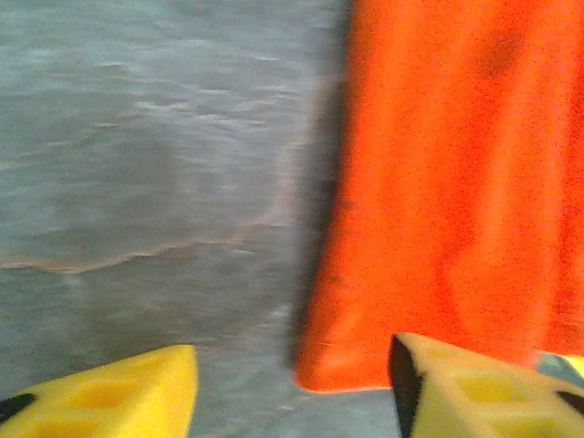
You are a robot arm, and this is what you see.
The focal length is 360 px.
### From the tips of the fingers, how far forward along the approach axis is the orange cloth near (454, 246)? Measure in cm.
4.3 cm

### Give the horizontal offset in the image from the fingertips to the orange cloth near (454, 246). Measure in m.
right 0.058 m

